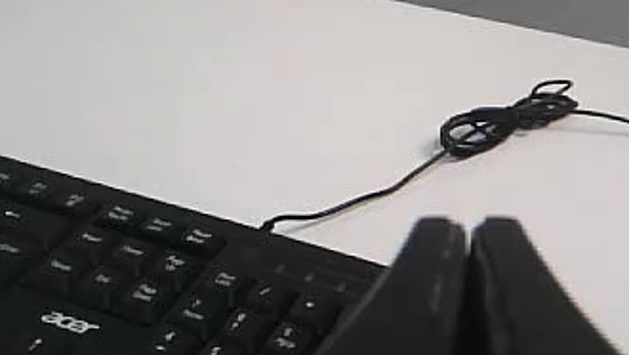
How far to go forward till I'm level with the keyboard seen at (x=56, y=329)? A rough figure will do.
Roughly 18cm ahead of the tips.
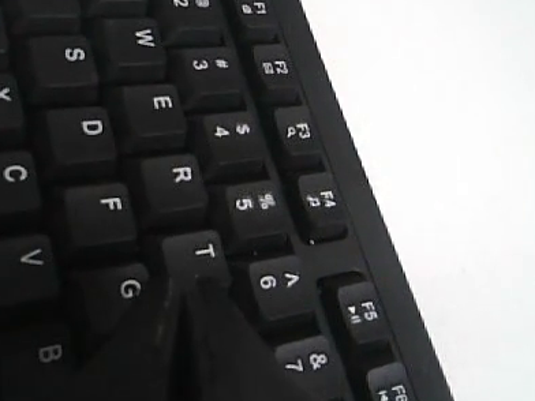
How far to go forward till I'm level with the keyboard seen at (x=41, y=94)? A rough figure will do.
Roughly 5cm ahead of the tips.
